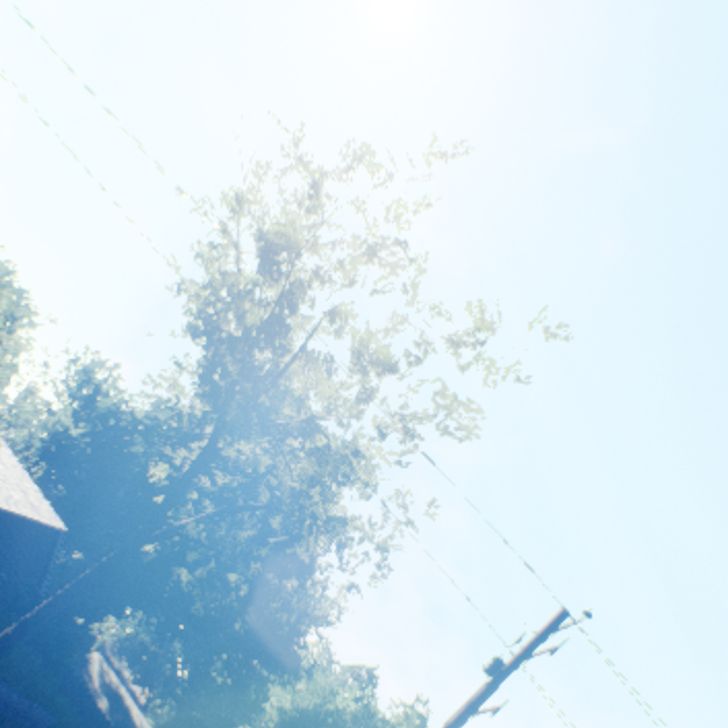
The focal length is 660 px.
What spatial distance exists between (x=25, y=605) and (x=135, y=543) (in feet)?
109

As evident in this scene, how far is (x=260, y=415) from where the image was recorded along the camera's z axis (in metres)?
22.5

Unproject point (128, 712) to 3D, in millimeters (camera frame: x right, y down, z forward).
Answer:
(-19254, 28420, 48703)

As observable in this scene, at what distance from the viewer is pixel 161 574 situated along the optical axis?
1790 inches

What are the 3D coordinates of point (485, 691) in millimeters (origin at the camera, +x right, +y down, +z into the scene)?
(2303, 6283, 11833)

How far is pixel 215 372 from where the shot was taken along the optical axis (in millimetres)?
22328

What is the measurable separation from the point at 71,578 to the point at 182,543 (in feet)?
27.4

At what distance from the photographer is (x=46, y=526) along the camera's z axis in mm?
28312

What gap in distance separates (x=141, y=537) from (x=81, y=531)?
2502cm

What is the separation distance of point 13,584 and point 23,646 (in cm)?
1049

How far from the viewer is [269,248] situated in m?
21.5

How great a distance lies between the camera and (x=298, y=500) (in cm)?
1808

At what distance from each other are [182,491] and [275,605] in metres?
5.43

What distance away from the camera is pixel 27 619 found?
17061mm

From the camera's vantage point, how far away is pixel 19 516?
24.9 metres

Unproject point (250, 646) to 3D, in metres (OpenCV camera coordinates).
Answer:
(-9.15, 22.66, 49.15)

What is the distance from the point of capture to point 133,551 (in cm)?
1897

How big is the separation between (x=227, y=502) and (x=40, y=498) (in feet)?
62.8
